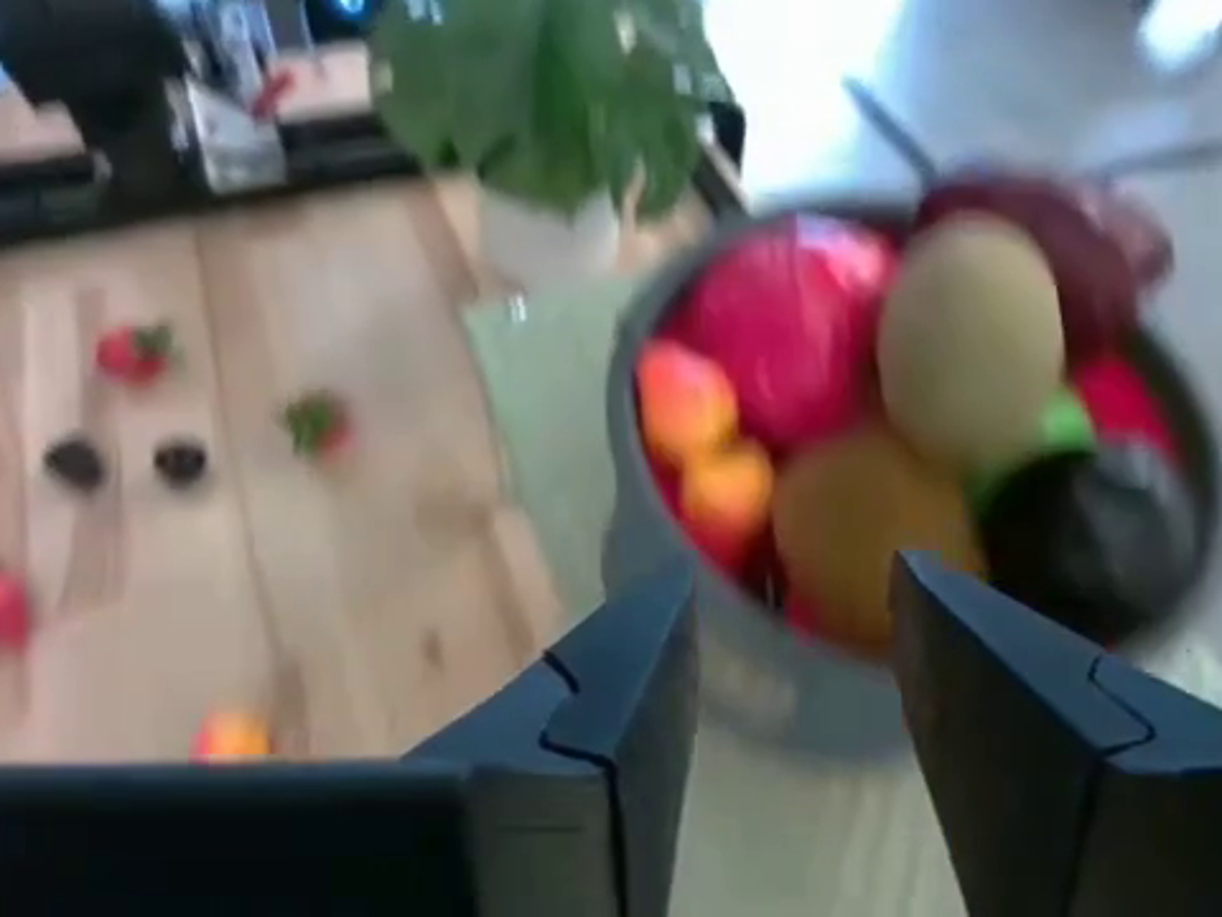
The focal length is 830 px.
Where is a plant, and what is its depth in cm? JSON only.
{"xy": [548, 92], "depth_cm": 39.0}
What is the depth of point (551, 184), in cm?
40.8
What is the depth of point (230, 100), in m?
0.589
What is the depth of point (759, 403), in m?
0.258
